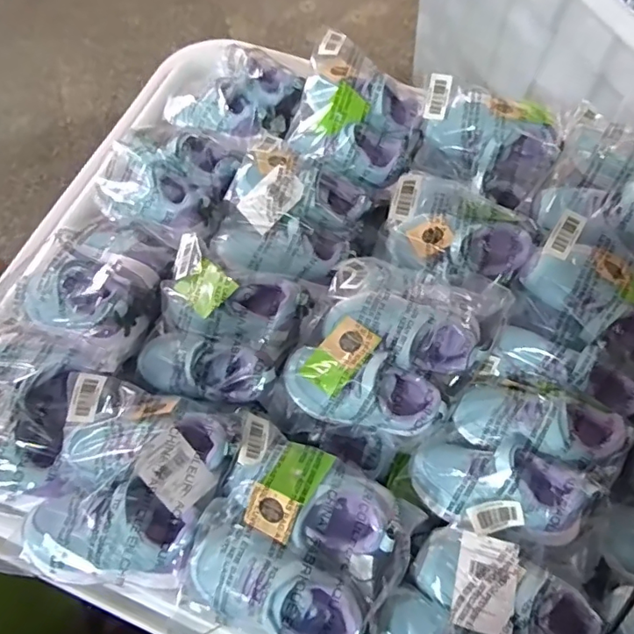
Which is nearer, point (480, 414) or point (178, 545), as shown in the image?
point (178, 545)

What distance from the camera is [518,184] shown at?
0.60 meters

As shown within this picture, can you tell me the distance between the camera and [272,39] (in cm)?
194.2

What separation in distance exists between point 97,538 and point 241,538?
130 millimetres

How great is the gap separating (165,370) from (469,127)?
459mm

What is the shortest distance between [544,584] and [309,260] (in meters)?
0.39

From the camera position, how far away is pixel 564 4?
38.49 inches

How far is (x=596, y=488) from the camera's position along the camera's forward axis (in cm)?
46.5

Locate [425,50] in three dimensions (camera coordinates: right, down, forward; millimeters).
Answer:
(325, -797, 1532)

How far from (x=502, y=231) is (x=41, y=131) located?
5.373ft

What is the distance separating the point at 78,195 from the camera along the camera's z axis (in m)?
0.70

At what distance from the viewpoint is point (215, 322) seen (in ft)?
1.73

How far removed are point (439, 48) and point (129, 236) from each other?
4.066ft

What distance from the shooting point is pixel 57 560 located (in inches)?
17.88

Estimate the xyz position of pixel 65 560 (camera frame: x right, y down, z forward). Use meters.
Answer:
(-0.226, 0.219, 0.456)

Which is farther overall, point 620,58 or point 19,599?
point 620,58

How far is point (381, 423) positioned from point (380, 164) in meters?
0.34

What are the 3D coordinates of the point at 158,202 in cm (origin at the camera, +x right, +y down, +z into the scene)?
(-19.1, -13.8, 61.6)

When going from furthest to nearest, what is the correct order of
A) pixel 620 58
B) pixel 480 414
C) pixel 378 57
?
pixel 378 57 → pixel 620 58 → pixel 480 414

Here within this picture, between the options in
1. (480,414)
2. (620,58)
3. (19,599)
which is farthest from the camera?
(620,58)

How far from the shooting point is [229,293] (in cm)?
53.0

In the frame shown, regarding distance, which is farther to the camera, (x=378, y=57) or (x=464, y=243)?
(x=378, y=57)

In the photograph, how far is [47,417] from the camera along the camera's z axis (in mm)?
533
